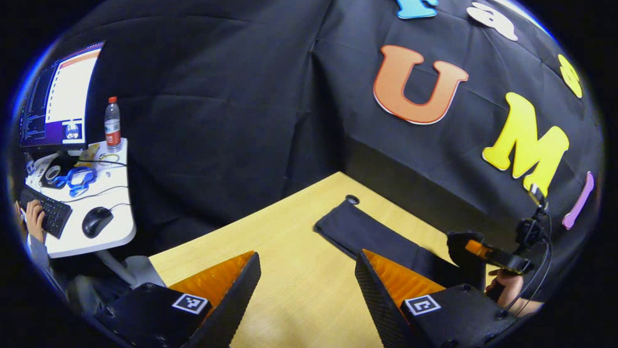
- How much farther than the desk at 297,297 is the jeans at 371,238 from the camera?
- The gap is 0.099 m.
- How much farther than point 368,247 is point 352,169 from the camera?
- The gap is 0.172 m.
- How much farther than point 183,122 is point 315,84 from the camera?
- The gap is 0.085 m.
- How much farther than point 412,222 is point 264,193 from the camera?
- The gap is 0.129 m.
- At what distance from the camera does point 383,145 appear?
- Close to 0.341 m.
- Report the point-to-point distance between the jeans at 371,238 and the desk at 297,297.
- I'd say 0.143 m.
